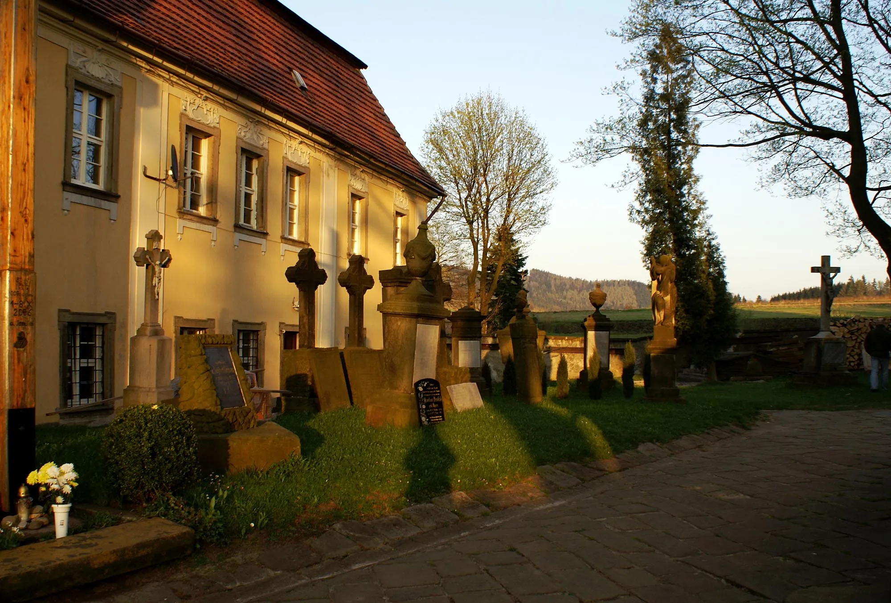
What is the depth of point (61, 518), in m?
4.973
